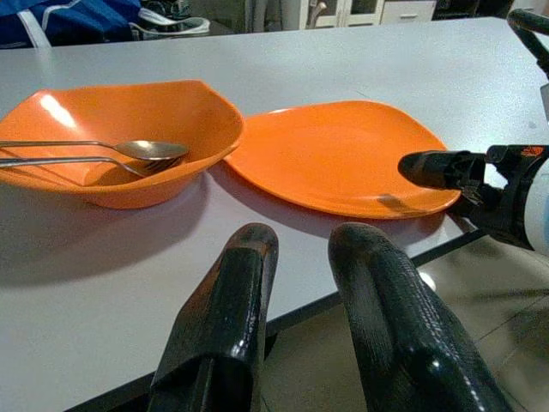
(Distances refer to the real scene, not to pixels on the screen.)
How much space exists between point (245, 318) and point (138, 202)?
239 millimetres

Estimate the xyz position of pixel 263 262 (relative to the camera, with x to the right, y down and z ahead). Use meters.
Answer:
(-0.003, 0.012, 0.076)

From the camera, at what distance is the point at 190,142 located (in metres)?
0.344

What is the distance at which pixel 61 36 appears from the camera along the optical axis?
0.683m

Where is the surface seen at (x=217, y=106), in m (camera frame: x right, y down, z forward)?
(-0.059, -0.098, 0.349)

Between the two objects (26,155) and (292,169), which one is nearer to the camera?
(26,155)

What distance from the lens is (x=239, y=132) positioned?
0.296m

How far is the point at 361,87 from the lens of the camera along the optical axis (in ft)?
1.786

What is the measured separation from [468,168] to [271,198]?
155mm

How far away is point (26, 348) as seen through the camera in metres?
0.194

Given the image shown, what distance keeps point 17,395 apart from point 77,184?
15.5 centimetres

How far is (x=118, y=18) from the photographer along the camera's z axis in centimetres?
75.2

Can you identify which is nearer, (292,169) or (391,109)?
(292,169)

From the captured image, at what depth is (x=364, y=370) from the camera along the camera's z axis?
74mm

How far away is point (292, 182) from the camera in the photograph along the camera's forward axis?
1.053 ft

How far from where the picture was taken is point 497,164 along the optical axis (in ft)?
0.779

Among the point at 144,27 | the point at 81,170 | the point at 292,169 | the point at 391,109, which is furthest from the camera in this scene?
the point at 144,27

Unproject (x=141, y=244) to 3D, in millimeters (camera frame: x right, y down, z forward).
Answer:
(-101, 29, 261)

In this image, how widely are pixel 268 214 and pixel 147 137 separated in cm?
14.8

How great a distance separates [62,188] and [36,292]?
0.231 ft

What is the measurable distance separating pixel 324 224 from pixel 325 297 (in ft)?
0.245

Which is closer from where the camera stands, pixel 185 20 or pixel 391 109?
pixel 391 109

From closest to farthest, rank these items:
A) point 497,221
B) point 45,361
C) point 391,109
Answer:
point 45,361
point 497,221
point 391,109
